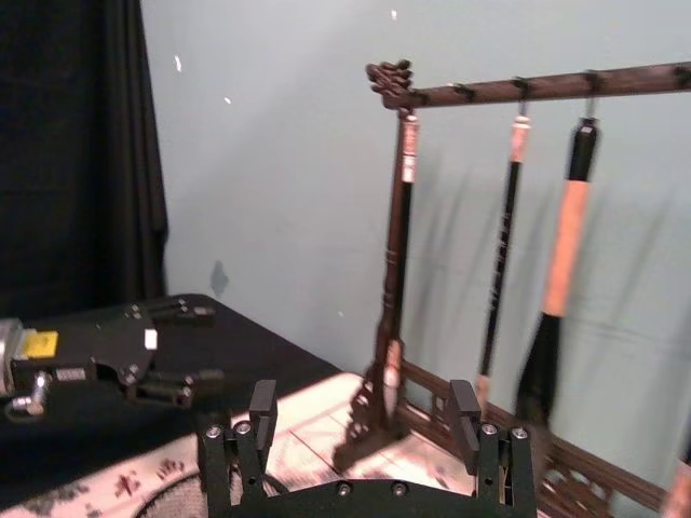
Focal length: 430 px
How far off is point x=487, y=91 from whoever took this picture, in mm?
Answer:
About 290 millimetres
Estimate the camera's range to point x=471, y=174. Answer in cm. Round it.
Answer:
About 43 centimetres
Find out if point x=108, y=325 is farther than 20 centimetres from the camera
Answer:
Yes
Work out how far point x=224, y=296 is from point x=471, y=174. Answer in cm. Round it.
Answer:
About 56 centimetres
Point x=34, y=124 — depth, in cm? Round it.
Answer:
About 79 centimetres
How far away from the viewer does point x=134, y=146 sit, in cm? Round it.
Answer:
About 89 centimetres
